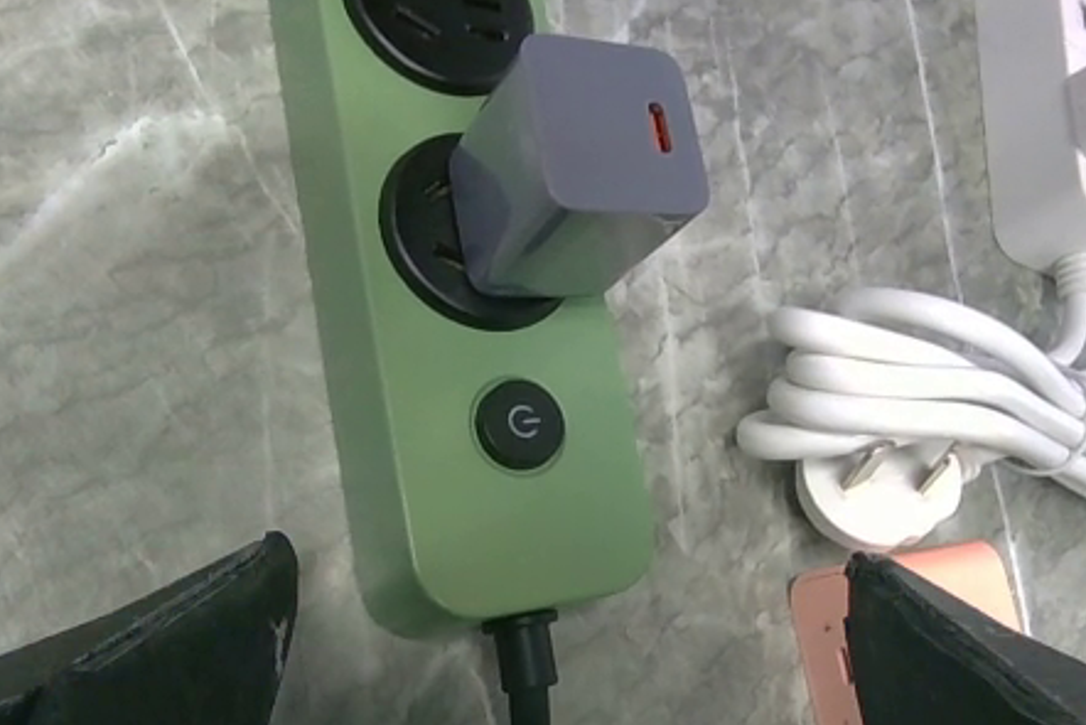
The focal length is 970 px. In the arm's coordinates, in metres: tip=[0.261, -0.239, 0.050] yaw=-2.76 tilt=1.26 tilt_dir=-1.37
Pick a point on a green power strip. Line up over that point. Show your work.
Green power strip: pixel (465, 541)
Where the gripper would land: (537, 581)
Offset right in the image ~ -0.013 m
Offset up in the image ~ 0.005 m
Image right, in the arm's axes = (cos(yaw), sin(yaw)) = (cos(-2.76), sin(-2.76)) = (-0.928, -0.372)
Image up, in the arm's axes = (-sin(yaw), cos(yaw)) = (0.372, -0.928)
Move = offset right * image right + offset up * image up = -0.013 * (-0.928, -0.372) + 0.005 * (0.372, -0.928) = (0.014, 0.000) m
New position = tip + move = (0.261, -0.239) + (0.014, 0.000) = (0.275, -0.239) m
Distance to move = sqrt(0.014**2 + 0.000**2) = 0.014 m
Lined up before moving (within 0.02 m)? 0.014 < 0.02, so yes
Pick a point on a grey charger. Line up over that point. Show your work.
Grey charger: pixel (578, 173)
Where the gripper would land: (537, 581)
Offset right in the image ~ -0.014 m (measured in the arm's xy plane; from this camera angle, the point appears right of the landing spot)
Offset up in the image ~ 0.050 m
Image right, in the arm's axes = (cos(yaw), sin(yaw)) = (cos(-2.76), sin(-2.76)) = (-0.928, -0.372)
Image up, in the arm's axes = (-sin(yaw), cos(yaw)) = (0.372, -0.928)
Move = offset right * image right + offset up * image up = -0.014 * (-0.928, -0.372) + 0.050 * (0.372, -0.928) = (0.032, -0.041) m
New position = tip + move = (0.261, -0.239) + (0.032, -0.041) = (0.293, -0.280) m
Distance to move = sqrt(0.032**2 + (-0.041)**2) = 0.052 m
Lined up before moving (within 0.02 m)? 0.052 >= 0.02, so no
